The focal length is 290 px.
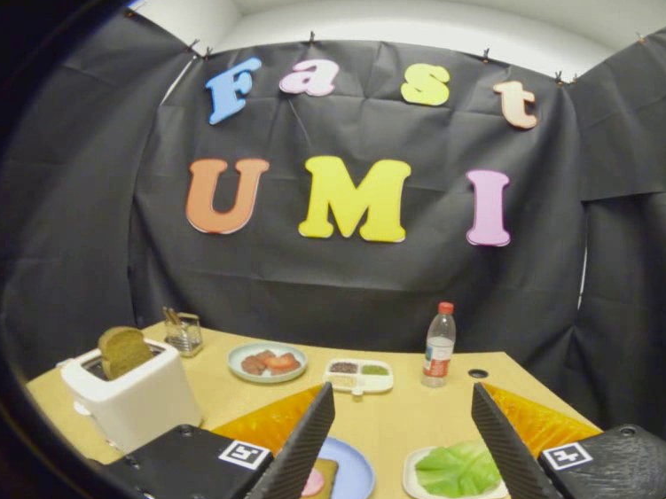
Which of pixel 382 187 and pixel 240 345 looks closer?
pixel 240 345

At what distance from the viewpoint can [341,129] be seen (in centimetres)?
96.6

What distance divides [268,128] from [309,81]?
27.9cm

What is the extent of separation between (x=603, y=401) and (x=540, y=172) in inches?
41.18

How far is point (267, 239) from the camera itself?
97.7 cm

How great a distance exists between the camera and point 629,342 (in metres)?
0.470

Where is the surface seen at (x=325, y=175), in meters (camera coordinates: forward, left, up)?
(0.971, 0.039, 0.295)

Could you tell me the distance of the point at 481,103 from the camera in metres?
0.898

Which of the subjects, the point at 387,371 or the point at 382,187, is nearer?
the point at 387,371

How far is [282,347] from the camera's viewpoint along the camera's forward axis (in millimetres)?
750

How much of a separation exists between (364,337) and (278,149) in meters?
0.827

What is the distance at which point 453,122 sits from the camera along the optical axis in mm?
918

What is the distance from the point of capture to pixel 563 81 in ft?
2.656

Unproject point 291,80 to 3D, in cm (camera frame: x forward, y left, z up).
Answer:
(98.7, 23.9, 80.0)

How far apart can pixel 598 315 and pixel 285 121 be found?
143.0 cm

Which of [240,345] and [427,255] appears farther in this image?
[427,255]

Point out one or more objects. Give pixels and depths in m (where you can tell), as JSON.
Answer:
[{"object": "small white tray", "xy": [414, 484]}, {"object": "water bottle", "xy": [440, 346]}, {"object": "wooden table", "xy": [407, 427], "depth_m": 0.413}, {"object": "divided sauce dish", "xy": [359, 374], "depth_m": 0.620}, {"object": "small glass holder", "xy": [183, 332]}, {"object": "white toaster", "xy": [132, 396]}]

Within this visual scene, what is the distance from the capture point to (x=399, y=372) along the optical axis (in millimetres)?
653
